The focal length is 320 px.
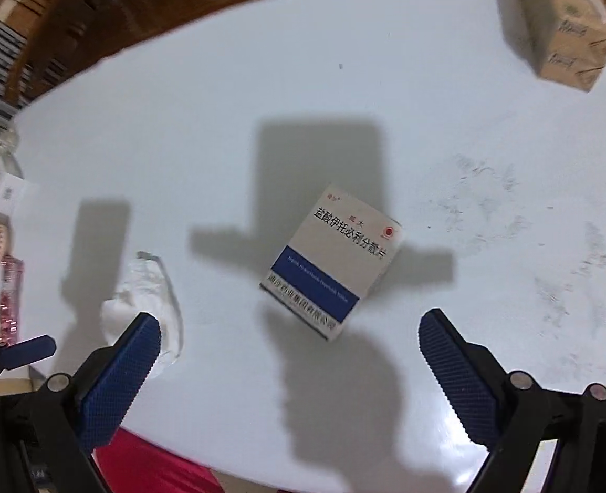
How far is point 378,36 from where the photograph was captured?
0.761 ft

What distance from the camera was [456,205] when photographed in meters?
0.20

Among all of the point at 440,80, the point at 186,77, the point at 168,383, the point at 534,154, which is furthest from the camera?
the point at 186,77

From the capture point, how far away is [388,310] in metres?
0.20

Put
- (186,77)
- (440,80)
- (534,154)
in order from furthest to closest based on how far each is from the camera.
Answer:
(186,77), (440,80), (534,154)

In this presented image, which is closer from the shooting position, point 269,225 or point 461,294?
point 461,294

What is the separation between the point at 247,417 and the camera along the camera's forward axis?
0.720 feet

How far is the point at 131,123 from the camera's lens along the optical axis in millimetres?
310

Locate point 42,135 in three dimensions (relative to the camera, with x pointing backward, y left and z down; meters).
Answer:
(-0.395, 0.447, -0.181)

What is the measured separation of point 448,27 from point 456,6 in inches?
1.37

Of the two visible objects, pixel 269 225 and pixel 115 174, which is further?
pixel 115 174

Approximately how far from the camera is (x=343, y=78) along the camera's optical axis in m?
0.24

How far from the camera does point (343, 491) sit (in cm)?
18.9

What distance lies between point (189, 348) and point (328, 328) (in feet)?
0.41

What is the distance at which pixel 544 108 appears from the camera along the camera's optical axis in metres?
0.18

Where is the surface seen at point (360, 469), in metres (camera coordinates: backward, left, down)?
(-0.188, -0.042, 0.159)

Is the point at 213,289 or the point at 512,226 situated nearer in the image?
the point at 512,226

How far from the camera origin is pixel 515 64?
0.623 feet

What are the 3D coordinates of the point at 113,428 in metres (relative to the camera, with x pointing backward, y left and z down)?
(-0.069, 0.052, 0.052)

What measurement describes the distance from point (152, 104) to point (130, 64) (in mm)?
112

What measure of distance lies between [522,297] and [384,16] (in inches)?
10.18

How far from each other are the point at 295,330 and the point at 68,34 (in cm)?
142.7

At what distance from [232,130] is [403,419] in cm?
26.1
